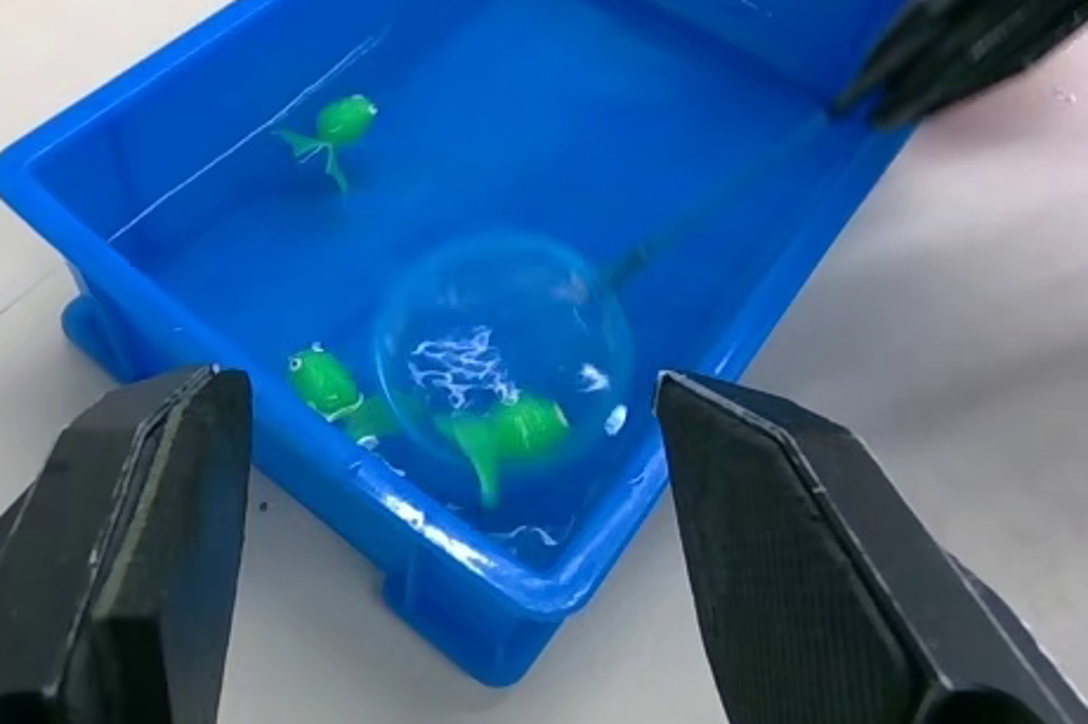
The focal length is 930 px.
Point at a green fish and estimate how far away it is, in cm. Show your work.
Position in the image: (345, 119)
Edges: (314, 155), (356, 95)
Size in the image = sqrt((356 - 314)**2 + (155 - 95)**2) = 73 px
Physical size ~ 2.5 cm
Depth = focal length * physical size / size in the image = 930 * 2.5 / 73 = 31.8 cm
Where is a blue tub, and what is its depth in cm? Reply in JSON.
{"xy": [591, 24], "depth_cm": 34.4}
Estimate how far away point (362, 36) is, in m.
0.303
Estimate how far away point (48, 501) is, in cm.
6.6
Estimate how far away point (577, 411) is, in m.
0.250
